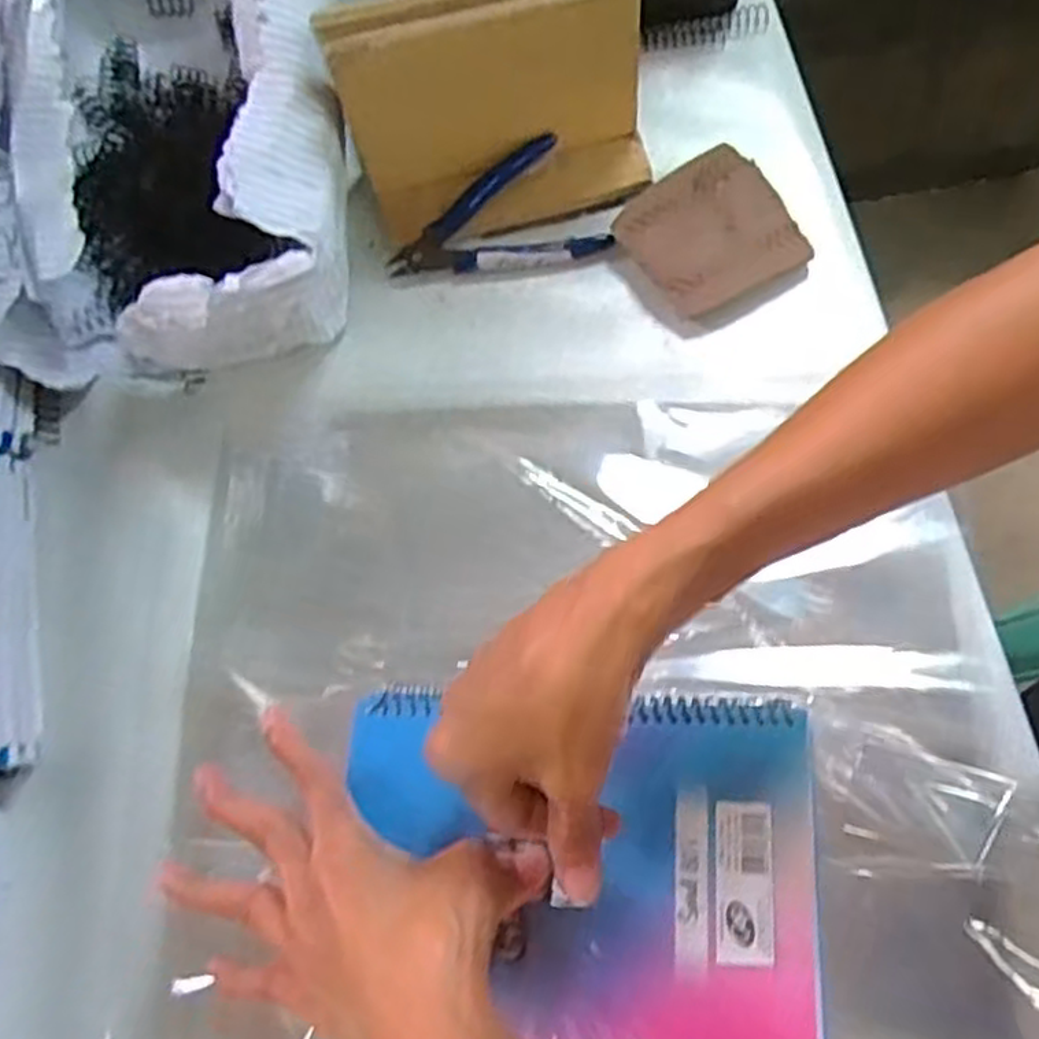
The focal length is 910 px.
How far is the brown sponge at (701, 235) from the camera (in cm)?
52.7
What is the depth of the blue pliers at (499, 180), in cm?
52.1
